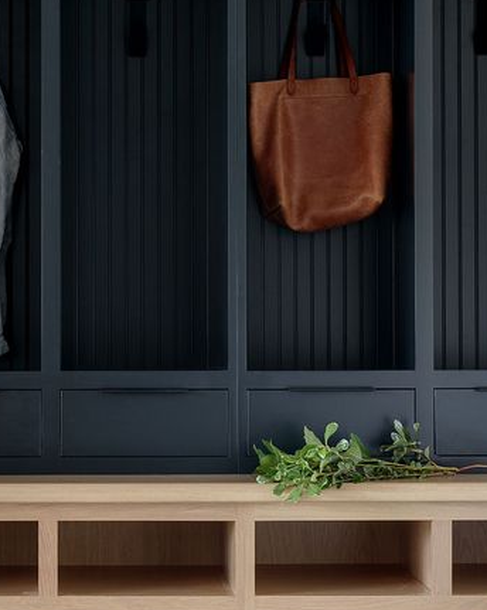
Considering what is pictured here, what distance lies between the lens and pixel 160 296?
3.46m

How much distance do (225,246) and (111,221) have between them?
430 millimetres

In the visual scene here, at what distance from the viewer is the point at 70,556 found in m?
3.33

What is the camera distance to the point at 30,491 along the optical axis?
2.89m

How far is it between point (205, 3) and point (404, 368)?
1109 millimetres

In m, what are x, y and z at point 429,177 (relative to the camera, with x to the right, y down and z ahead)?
(0.45, -0.31, 3.17)

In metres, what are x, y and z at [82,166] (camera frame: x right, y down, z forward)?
(-0.43, -0.37, 3.42)

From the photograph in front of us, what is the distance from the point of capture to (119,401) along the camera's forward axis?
312 cm

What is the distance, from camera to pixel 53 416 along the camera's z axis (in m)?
3.11

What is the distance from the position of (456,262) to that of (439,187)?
0.68 feet

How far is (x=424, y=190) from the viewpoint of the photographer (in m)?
3.17

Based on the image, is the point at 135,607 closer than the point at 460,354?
Yes

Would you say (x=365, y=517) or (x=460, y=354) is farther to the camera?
(x=460, y=354)

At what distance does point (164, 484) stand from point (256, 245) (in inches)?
31.5

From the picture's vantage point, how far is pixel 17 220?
11.1 feet

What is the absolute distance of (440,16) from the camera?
3452 mm

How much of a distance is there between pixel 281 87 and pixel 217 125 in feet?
0.68

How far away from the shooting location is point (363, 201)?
3.28 metres

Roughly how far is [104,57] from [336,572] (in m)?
1.47

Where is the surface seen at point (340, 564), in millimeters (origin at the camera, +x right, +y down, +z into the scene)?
(247, 666, 3385)
